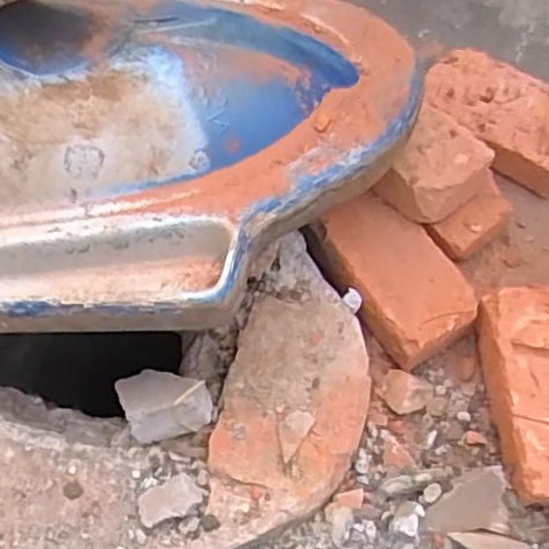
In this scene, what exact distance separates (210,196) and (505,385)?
0.838 ft

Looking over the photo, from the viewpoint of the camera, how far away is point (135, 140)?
1.531 feet

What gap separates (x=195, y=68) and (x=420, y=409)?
30.8cm

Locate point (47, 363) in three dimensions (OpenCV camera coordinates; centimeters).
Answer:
(-25.6, 10.0, 76.5)

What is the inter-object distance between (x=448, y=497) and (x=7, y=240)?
0.356m

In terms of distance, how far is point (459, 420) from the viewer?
53.5cm

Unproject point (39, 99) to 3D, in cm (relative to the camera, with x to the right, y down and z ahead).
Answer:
(-16.0, -11.9, 46.5)

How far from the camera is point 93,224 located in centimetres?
46.8

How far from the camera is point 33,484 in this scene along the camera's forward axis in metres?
0.505

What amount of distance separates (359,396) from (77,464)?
0.218 metres

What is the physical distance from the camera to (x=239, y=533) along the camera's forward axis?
1.517 ft

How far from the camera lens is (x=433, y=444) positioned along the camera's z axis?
523 mm

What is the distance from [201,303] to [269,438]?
126 mm

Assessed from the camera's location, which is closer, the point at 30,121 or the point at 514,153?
the point at 30,121

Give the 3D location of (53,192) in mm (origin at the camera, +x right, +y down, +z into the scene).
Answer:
(-155, -57, 476)

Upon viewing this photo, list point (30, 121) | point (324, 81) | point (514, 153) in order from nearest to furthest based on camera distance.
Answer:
1. point (30, 121)
2. point (324, 81)
3. point (514, 153)

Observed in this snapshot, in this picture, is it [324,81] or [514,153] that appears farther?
[514,153]

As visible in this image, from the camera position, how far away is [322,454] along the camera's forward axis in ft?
1.565

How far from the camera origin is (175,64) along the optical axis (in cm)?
47.2

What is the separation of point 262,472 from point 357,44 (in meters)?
0.337

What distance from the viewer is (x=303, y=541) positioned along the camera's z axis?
48.6 centimetres

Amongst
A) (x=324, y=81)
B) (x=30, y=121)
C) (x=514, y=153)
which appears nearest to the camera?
(x=30, y=121)

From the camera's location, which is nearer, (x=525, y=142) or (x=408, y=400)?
(x=408, y=400)
